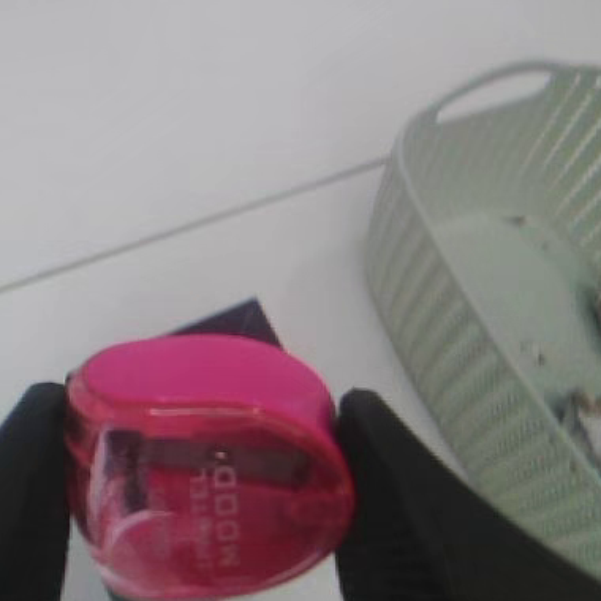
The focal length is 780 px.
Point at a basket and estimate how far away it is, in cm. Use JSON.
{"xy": [443, 298], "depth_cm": 31.0}
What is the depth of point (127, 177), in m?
0.41
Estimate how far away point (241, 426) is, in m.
0.10
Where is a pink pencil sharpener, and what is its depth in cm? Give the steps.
Pixel: (204, 464)
Opposite edges: (74, 516), (332, 408)
Size in the image = √((332 − 74)² + (516 − 408)²) = 280 px
True size ≈ 3.8 cm
Depth = focal length × true size ÷ size in the image = 780 × 3.8 ÷ 280 = 10.6 cm
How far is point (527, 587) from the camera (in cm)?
6.9
